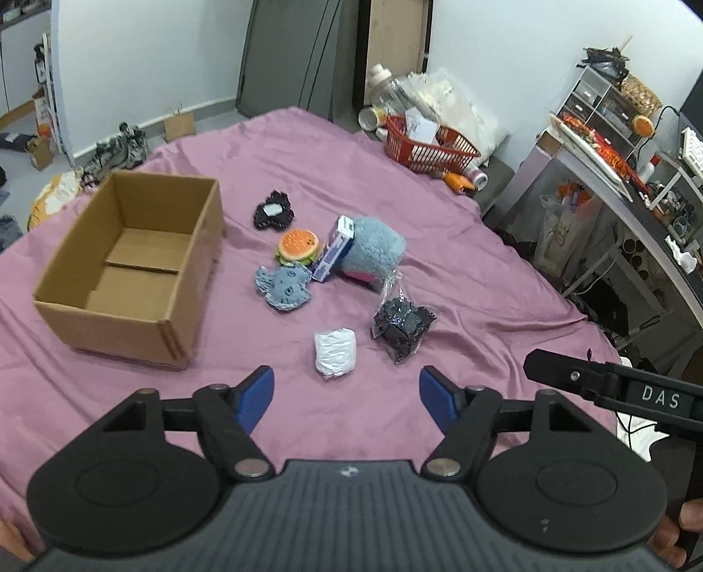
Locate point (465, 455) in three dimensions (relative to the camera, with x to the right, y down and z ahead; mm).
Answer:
(26, 36, 62)

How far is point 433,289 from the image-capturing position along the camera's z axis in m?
0.442

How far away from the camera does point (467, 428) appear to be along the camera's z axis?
7.4 cm

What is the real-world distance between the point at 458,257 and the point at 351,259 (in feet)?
0.692

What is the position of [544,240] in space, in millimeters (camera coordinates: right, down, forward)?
(563, -151, 812)

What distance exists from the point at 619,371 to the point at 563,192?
0.869 meters

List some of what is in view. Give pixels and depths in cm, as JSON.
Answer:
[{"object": "purple bed sheet", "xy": [395, 184], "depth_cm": 57.3}, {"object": "blue-and-white carton", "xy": [334, 254], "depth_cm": 37.8}, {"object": "teal fluffy plush", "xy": [371, 253], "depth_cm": 36.7}, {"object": "cardboard box", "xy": [131, 273], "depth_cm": 34.0}, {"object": "burger plush", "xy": [297, 247], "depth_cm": 39.8}]

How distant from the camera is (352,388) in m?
0.331

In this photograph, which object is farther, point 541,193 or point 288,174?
point 541,193

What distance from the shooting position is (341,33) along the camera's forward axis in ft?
1.969

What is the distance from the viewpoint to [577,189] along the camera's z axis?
70.5cm

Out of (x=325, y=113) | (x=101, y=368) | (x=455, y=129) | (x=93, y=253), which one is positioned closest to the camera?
(x=101, y=368)

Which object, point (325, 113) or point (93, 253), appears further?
point (325, 113)

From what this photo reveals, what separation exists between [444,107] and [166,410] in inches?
37.56

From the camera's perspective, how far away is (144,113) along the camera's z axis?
1.104 m

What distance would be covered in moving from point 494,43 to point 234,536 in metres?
1.140

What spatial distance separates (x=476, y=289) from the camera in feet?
1.536

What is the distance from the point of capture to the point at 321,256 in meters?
0.382
